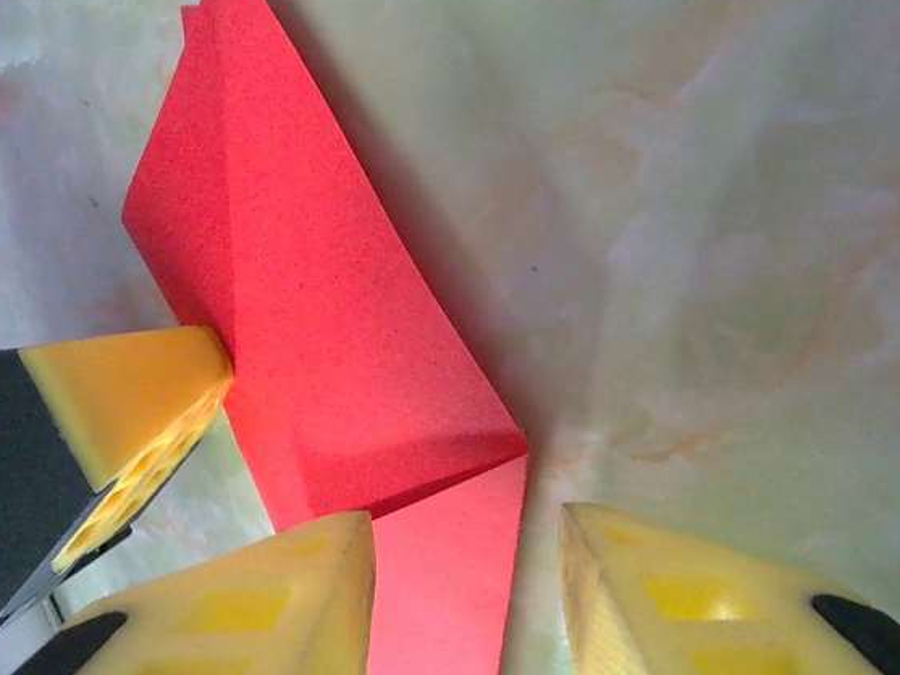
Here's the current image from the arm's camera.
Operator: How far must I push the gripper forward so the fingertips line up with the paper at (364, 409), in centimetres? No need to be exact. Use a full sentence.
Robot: The gripper's remaining advance to be level with the paper at (364, 409) is 3 centimetres.
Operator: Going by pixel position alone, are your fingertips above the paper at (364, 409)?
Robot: No.
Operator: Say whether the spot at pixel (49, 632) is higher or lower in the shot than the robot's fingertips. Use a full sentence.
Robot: The spot at pixel (49, 632) is lower in the shot.
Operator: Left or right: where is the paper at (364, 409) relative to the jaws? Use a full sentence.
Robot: The lateral correction needed for the paper at (364, 409) is to the left.
